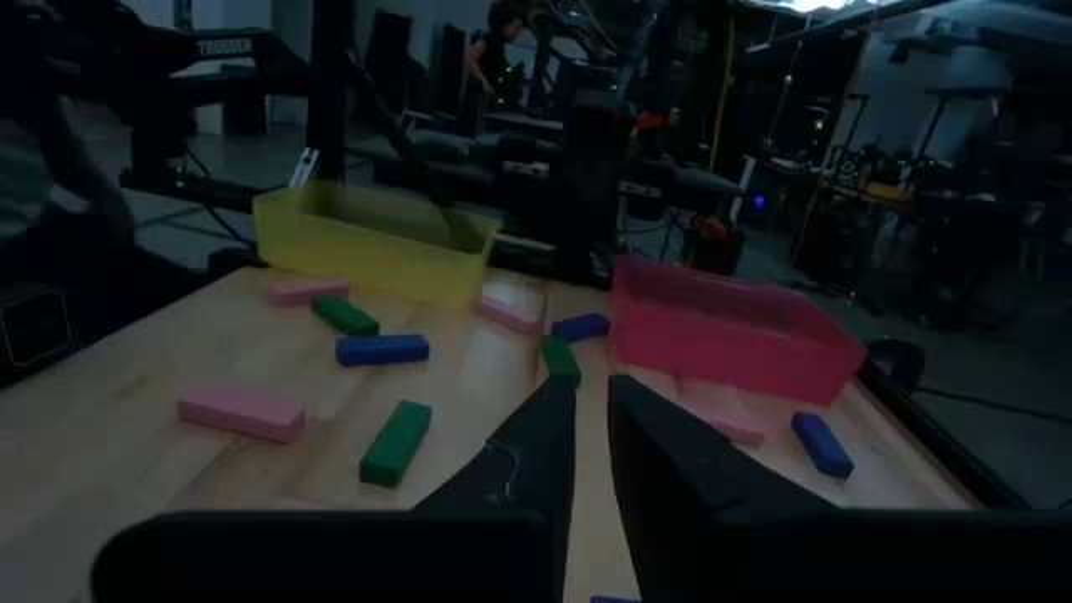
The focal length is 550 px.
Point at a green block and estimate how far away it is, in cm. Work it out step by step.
Location: (389, 454)
Edge pixels: (378, 434), (414, 455)
Size in pixels = √((414 − 378)² + (455 − 434)²) = 42 px
Physical size ≈ 2.8 cm
Distance = focal length × physical size / size in pixels = 550 × 2.8 / 42 = 36.7 cm
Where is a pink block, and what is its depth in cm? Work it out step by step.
Location: (258, 416)
Edge pixels: (183, 398), (304, 425)
Size in pixels = √((304 − 183)² + (425 − 398)²) = 124 px
Physical size ≈ 7.6 cm
Distance = focal length × physical size / size in pixels = 550 × 7.6 / 124 = 33.7 cm
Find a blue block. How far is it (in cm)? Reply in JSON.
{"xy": [824, 449], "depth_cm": 45.1}
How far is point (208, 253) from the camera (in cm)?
60.4
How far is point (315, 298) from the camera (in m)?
0.539
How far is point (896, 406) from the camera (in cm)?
57.7
